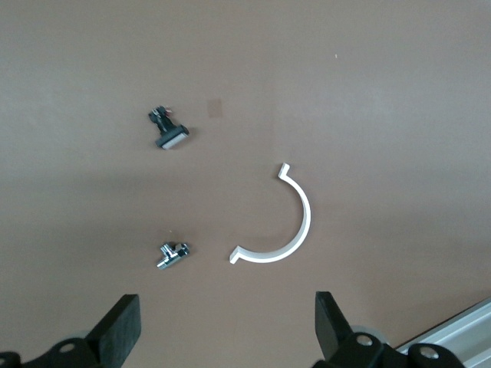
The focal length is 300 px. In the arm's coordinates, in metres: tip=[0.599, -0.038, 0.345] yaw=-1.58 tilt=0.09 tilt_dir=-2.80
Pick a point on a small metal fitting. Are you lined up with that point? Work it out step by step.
Small metal fitting: pixel (173, 254)
Spot straight below the gripper: (235, 188)
Error right in the picture ≈ -0.110 m
Error up in the picture ≈ -0.109 m
Picture right, in the arm's axes = (cos(yaw), sin(yaw)) = (cos(-1.58), sin(-1.58)) = (-0.009, -1.000)
Picture up, in the arm's axes = (-sin(yaw), cos(yaw)) = (1.000, -0.009)
Move = error right · picture right + error up · picture up = -0.110 · (-0.009, -1.000) + (-0.109) · (1.000, -0.009) = (-0.108, 0.111) m
Goal = tip + move = (0.599, -0.038) + (-0.108, 0.111) = (0.491, 0.073) m
Distance to move = √((-0.108)² + 0.111²) = 0.155 m
Lined up (within 0.02 m)? 0.155 ≥ 0.02, so no
